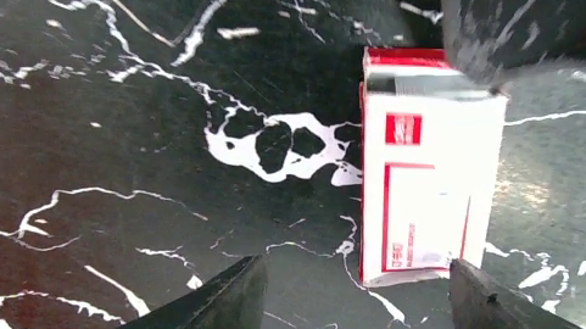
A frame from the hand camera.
How much lateral travel brings the tool tip in line with the box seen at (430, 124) in centimetres?
=> Right 2cm
how much further does the gripper need to advance to be level with the box
Measure in centimetres.
=> 2cm
